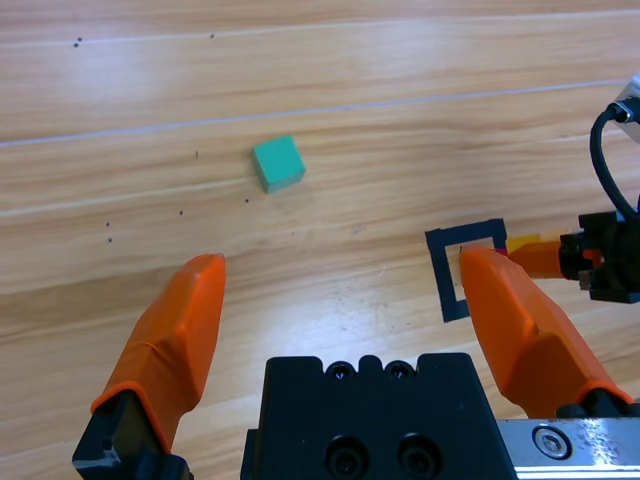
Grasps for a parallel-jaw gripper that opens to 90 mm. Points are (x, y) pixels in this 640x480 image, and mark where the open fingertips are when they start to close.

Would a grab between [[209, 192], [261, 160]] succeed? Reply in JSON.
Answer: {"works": false, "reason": "finger_hits_object"}

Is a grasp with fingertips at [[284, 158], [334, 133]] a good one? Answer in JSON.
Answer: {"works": false, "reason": "finger_hits_object"}

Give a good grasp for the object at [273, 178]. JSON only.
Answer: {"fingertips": [[242, 179], [309, 159]]}

